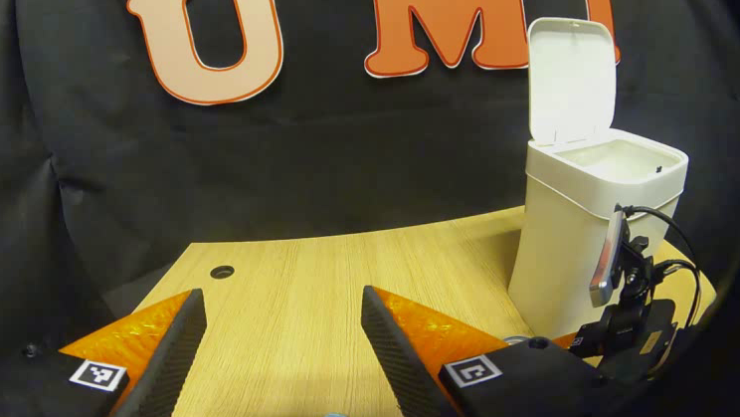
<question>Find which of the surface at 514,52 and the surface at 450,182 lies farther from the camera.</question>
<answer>surface at 450,182</answer>
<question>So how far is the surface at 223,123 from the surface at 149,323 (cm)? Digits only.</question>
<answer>53.4</answer>
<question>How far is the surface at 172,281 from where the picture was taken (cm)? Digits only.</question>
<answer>53.1</answer>
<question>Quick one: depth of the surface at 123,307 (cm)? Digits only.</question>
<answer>53.2</answer>
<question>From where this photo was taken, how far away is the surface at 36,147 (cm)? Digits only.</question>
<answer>32.8</answer>
